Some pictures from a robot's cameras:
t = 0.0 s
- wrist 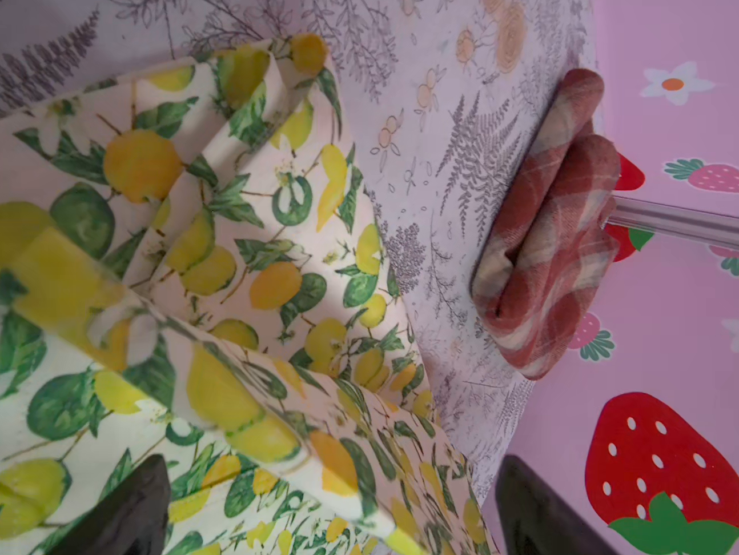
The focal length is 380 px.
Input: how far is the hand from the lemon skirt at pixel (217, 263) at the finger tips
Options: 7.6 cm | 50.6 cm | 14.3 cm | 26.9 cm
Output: 7.6 cm
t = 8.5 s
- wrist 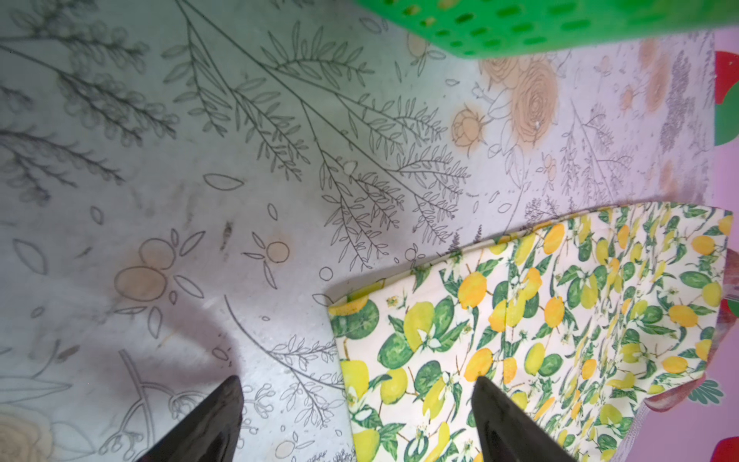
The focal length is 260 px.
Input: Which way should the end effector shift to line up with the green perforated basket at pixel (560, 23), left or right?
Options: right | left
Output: right
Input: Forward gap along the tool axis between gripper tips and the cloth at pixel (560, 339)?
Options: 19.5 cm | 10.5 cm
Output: 10.5 cm
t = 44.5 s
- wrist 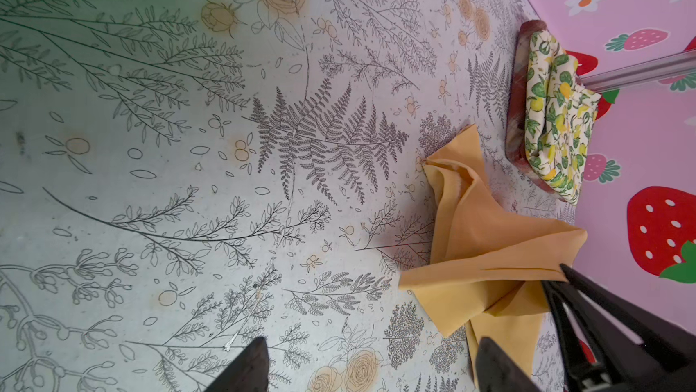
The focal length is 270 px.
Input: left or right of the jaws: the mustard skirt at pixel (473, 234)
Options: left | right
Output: right
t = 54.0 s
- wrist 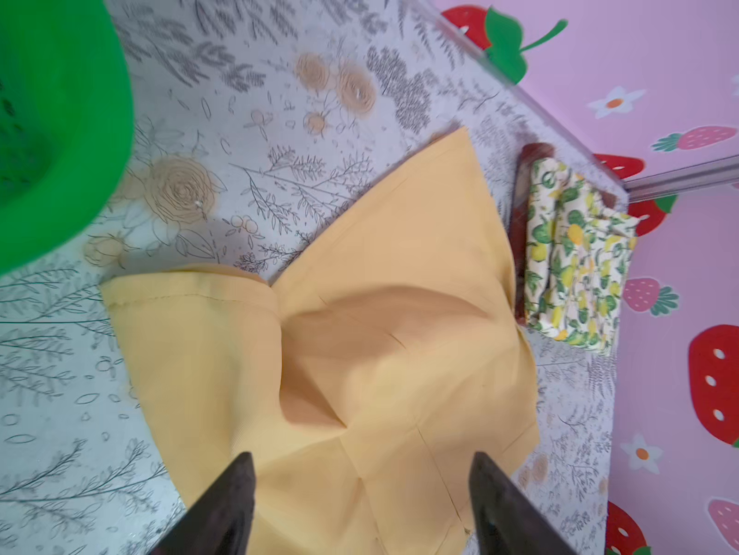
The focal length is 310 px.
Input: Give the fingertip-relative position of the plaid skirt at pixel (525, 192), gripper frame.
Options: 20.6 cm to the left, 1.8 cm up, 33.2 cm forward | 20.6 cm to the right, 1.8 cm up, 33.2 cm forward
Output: 20.6 cm to the right, 1.8 cm up, 33.2 cm forward
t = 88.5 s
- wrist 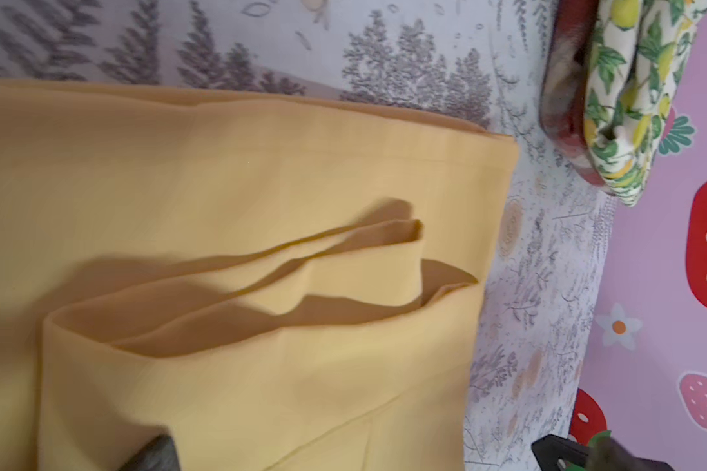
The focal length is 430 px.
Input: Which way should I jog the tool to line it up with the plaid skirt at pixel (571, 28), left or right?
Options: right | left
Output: right
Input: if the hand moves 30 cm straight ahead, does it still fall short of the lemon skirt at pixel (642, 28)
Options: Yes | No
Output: No
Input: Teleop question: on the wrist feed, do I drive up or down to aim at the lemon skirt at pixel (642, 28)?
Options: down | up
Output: up
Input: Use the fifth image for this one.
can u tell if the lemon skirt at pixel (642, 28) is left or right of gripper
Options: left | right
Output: right
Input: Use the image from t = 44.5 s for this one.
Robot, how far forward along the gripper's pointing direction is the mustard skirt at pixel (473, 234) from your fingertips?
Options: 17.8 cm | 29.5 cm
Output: 17.8 cm
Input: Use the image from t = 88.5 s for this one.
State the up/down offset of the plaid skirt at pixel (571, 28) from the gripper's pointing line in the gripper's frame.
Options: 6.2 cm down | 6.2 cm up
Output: 6.2 cm up
